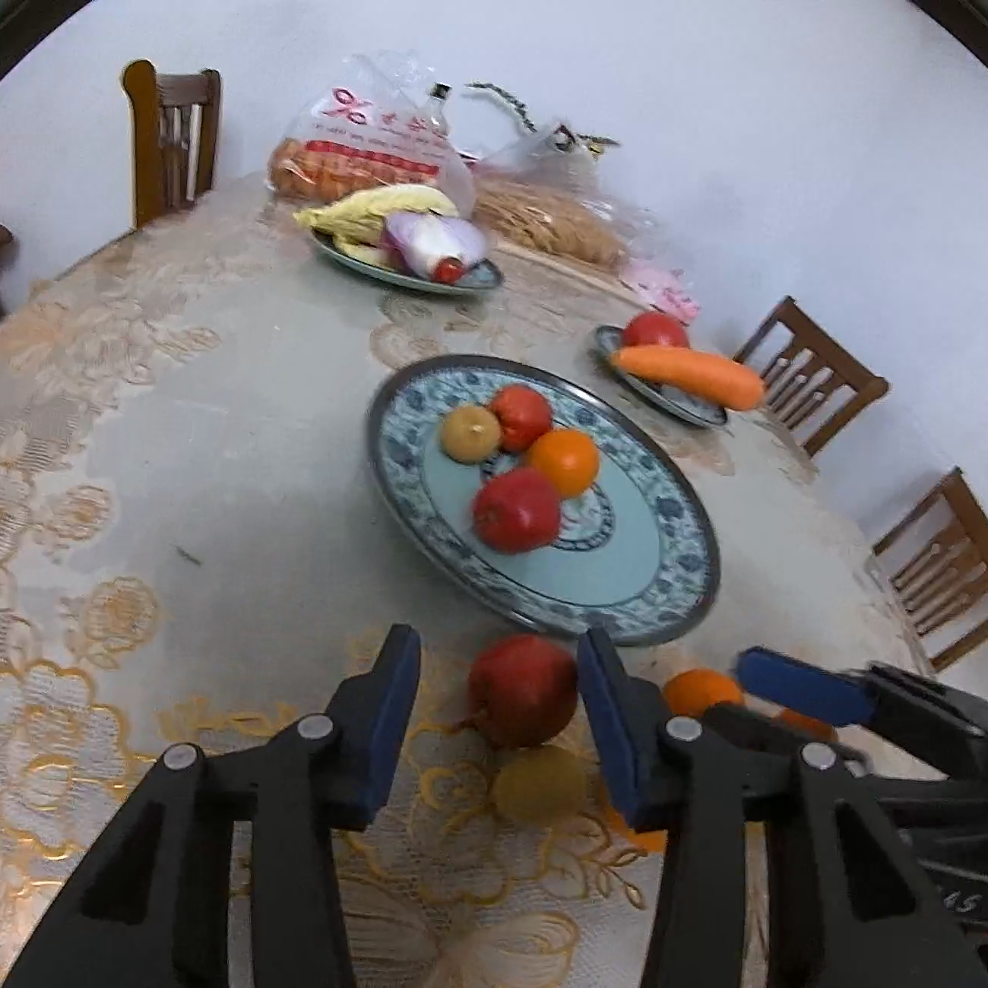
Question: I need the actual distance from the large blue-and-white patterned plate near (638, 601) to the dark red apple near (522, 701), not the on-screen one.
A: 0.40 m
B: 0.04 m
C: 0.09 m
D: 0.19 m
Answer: C

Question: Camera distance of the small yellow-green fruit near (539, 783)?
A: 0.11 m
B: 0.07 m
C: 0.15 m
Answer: A

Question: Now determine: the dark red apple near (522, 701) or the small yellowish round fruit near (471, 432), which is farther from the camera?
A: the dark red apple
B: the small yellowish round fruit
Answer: B

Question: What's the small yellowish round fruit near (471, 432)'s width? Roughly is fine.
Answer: 0.03 m

